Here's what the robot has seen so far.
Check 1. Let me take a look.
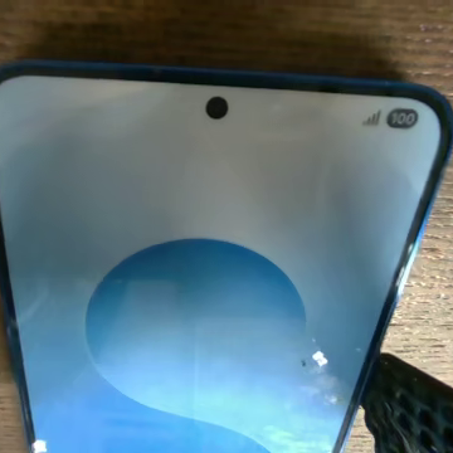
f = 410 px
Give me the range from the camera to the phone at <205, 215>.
7.2 centimeters
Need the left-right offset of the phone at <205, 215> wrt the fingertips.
0.5 centimeters to the right
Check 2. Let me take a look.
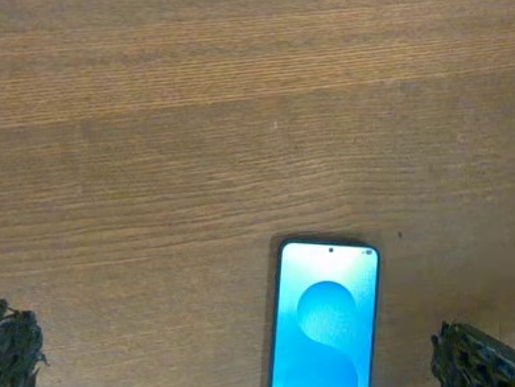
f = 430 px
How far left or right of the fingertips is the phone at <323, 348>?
5.8 centimeters to the right
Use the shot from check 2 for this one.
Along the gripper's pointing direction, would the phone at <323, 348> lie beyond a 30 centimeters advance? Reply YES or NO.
NO
